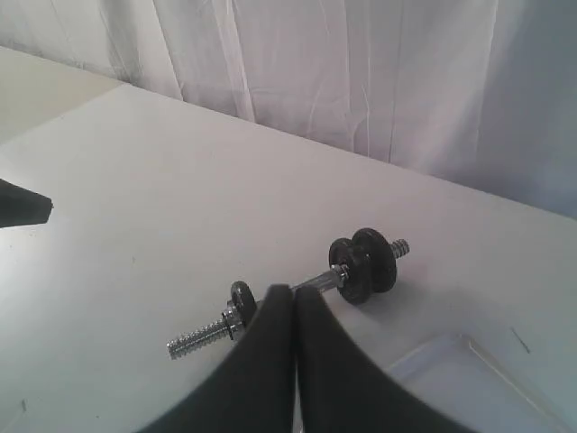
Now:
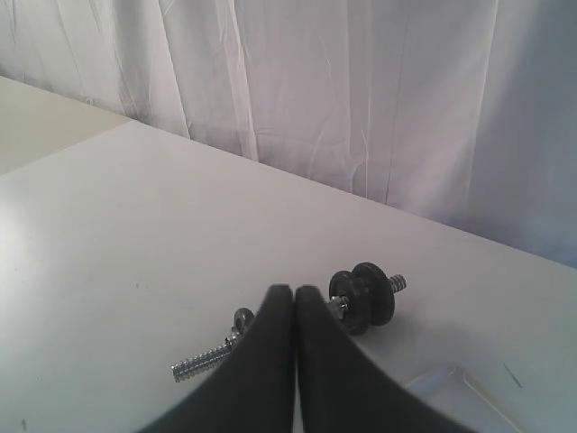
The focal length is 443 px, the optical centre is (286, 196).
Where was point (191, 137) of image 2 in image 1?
[184, 99]
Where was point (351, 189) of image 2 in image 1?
[352, 148]
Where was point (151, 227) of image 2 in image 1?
[146, 198]
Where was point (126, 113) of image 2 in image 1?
[117, 76]
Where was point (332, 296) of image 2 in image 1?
[331, 264]
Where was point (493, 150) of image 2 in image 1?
[502, 101]
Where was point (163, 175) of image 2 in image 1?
[157, 142]
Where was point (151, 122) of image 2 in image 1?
[143, 84]
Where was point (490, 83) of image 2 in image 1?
[499, 26]
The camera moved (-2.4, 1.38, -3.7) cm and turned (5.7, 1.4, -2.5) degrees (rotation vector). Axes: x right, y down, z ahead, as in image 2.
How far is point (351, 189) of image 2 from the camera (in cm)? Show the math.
Match in image 1: (352, 148)
Lens distortion: small
Without the rotation = (352, 148) rotated by (-5.7, -1.4, 2.5) degrees = (342, 195)
Parallax in x = 342 - 351 = -9 px, too small to triangulate
Estimated depth: about 96.9 cm
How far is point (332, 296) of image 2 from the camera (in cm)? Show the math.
Match in image 1: (331, 264)
Lens distortion: small
Without the rotation = (331, 264) rotated by (-5.7, -1.4, 2.5) degrees = (317, 311)
Parallax in x = 317 - 332 = -15 px
Pixels from centre = 317 - 286 = 31 px
Depth = (focal length * move right - pixels from centre * move ahead) / parallax = (443 * (-2.4) - 31 * (-3.7)) / (-15) = (-1063.2 - (-114.7)) / (-15) = -948.5 / (-15) = 63.2 cm
